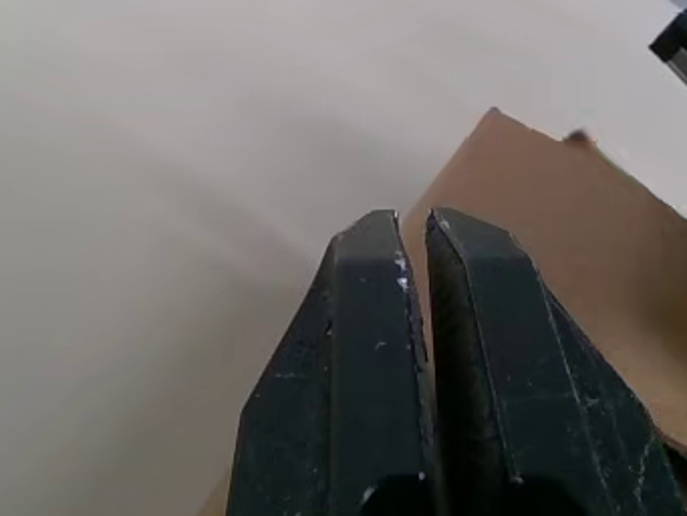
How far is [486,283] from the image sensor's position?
0.244 feet

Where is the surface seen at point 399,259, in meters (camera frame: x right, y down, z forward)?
(0.006, 0.000, 0.079)

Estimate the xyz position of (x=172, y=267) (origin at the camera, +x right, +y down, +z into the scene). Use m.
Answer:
(-0.041, 0.002, 0.191)

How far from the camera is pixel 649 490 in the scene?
60mm

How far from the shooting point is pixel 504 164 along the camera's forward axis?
145 mm

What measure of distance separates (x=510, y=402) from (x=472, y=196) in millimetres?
74

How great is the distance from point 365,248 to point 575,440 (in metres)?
0.029

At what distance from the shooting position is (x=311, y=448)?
64 mm

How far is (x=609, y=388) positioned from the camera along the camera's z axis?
66mm

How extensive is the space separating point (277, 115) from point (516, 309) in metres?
0.188

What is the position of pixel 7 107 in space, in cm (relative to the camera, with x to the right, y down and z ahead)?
(-8.5, -3.8, 19.6)

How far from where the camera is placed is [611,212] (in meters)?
0.145

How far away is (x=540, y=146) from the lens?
0.514ft

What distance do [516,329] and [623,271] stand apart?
0.070m

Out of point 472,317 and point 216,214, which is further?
point 216,214

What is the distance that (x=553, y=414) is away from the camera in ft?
0.203

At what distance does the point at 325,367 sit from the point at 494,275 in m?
0.019

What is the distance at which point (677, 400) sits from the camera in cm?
11.4

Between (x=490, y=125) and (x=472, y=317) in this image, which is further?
(x=490, y=125)
